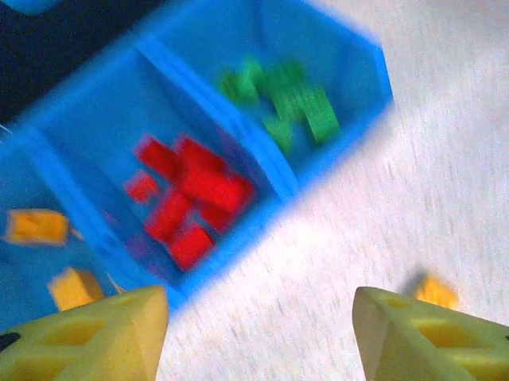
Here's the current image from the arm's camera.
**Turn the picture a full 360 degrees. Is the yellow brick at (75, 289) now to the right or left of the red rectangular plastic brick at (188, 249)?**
Left

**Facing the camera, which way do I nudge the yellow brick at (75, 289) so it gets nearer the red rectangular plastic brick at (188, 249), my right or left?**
Left

